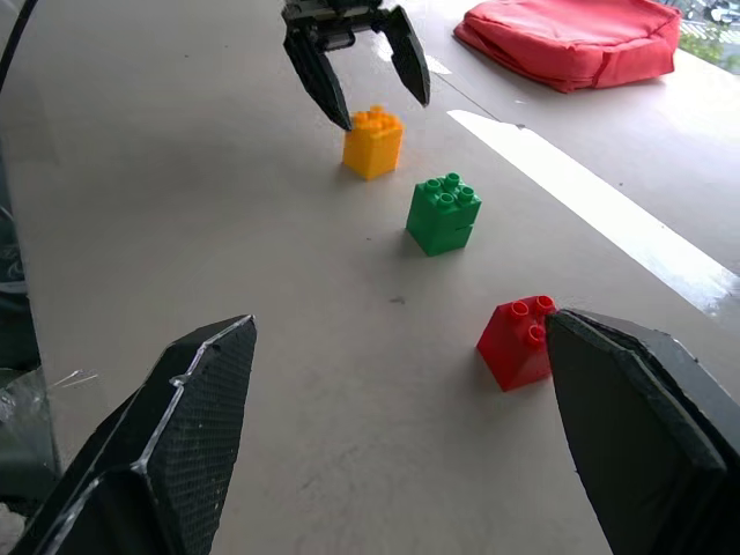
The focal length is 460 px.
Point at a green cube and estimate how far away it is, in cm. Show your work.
Pixel: (445, 205)
Edges: (434, 255), (452, 173)
Size in the image = √((452 - 434)² + (255 - 173)²) = 84 px
Physical size ≈ 5.3 cm
Depth = focal length × physical size / size in the image = 460 × 5.3 / 84 = 29.0 cm
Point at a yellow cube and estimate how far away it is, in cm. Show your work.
Pixel: (374, 139)
Edges: (367, 178), (379, 106)
Size in the image = √((379 - 367)² + (178 - 106)²) = 73 px
Physical size ≈ 5.3 cm
Depth = focal length × physical size / size in the image = 460 × 5.3 / 73 = 33.4 cm
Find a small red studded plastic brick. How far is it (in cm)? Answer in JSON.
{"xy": [512, 347], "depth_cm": 22.4}
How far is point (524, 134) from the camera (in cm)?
42.3
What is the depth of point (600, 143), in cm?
42.9
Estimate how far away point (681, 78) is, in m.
0.565
